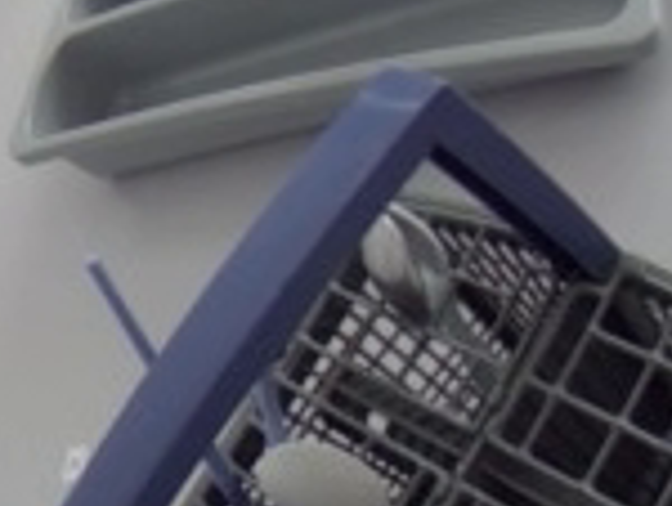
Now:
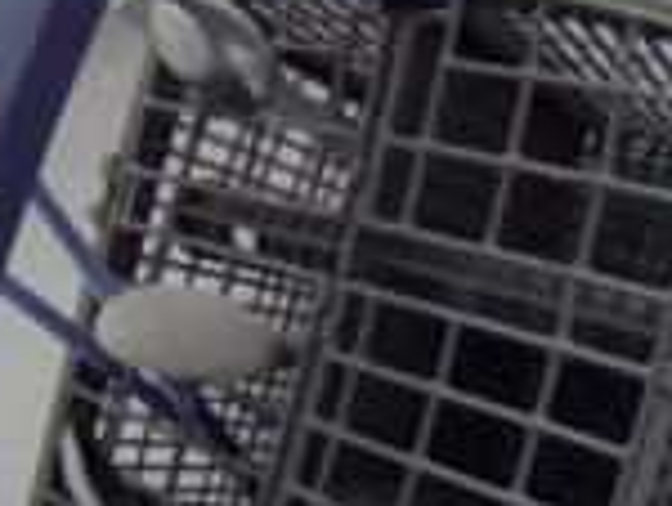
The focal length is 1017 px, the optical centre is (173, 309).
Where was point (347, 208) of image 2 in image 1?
[477, 423]
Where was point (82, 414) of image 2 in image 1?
out of view
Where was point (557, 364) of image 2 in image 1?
out of view
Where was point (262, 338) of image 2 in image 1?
out of view
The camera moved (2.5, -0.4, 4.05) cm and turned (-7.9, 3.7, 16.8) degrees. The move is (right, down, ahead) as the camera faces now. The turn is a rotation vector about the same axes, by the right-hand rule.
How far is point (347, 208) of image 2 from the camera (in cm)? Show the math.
In image 1: (477, 423)
Lens distortion: too large to triangulate
Estimated depth ≈ 20.6 cm
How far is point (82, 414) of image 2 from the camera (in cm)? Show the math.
In image 1: out of view, so can't triangulate
Estimated depth ≈ 25.6 cm
